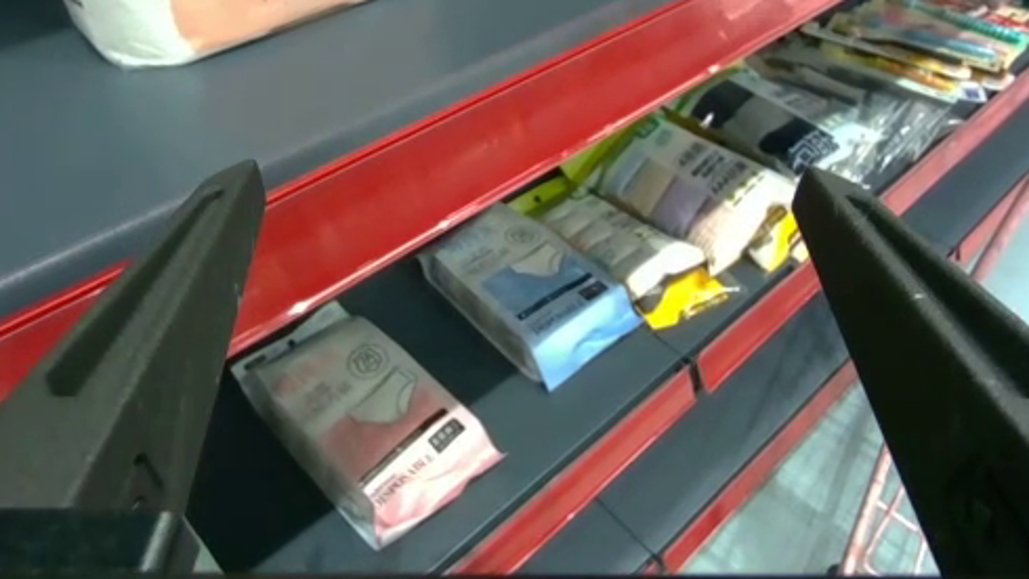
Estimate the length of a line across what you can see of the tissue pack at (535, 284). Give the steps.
Physical size ≈ 12.7 cm
Opposite edges: (486, 334), (572, 248)
Size in the image = √((572 − 486)² + (334 − 248)²) = 122 px
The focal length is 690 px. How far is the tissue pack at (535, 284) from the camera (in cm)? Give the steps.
Depth = focal length × physical size / size in the image = 690 × 12.7 / 122 = 71.8 cm
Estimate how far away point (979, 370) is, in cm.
8.2
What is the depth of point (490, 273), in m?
0.70
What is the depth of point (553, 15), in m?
0.29
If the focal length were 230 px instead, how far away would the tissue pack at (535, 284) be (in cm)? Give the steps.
Depth = focal length × physical size / size in the image = 230 × 12.7 / 122 = 23.9 cm
